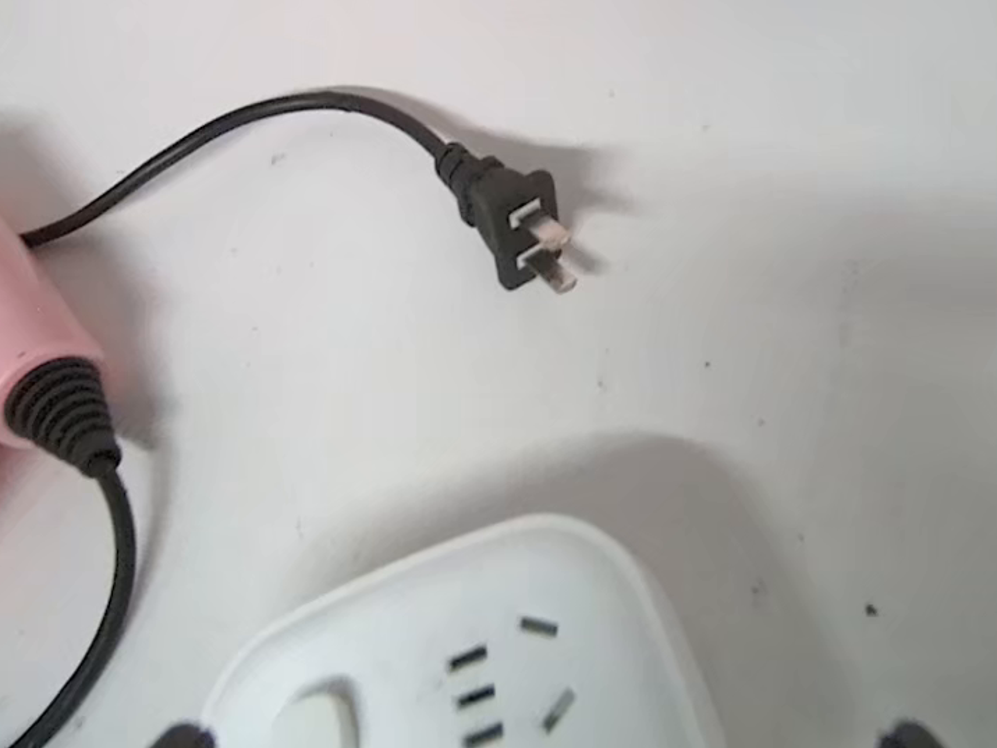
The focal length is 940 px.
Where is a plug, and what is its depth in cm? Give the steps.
Position in the image: (508, 204)
Edge pixels: (483, 156), (558, 292)
Size in the image = √((558 - 483)² + (292 - 156)²) = 155 px
True size ≈ 3.7 cm
Distance from the camera = focal length × true size / size in the image = 940 × 3.7 / 155 = 22.4 cm
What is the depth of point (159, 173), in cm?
29.6
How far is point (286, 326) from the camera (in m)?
0.262
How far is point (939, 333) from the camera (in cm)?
20.3
